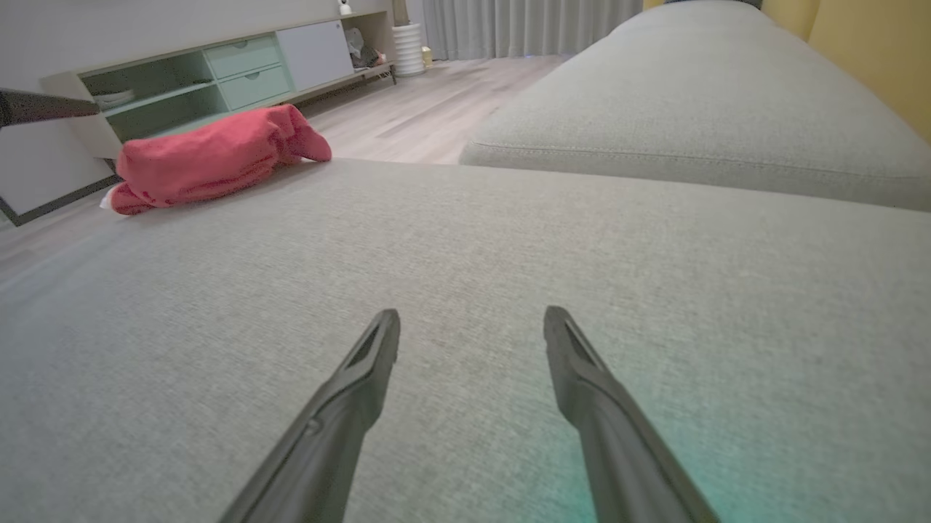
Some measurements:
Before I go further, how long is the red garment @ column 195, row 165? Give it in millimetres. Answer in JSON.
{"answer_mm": 183}
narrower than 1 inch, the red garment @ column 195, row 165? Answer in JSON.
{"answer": false}
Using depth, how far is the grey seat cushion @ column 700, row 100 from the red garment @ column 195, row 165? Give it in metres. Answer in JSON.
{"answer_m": 0.555}
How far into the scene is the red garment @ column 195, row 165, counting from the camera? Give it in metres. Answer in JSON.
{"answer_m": 0.307}
